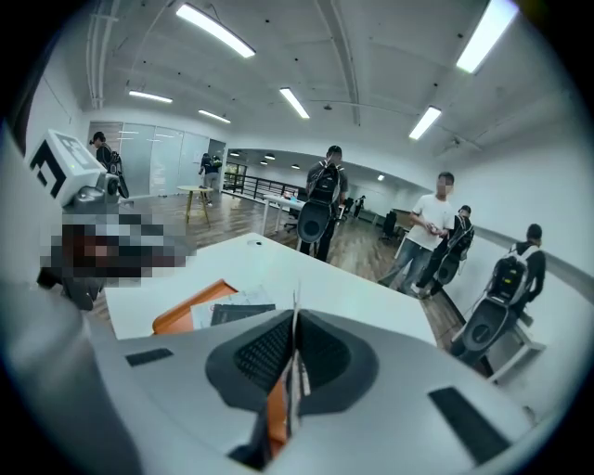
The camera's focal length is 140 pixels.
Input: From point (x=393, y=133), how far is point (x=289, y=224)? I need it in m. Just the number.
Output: 3.86
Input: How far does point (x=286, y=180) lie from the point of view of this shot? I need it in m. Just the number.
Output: 5.15
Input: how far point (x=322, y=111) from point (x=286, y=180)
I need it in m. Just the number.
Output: 2.69
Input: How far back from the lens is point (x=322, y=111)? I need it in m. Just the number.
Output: 3.32
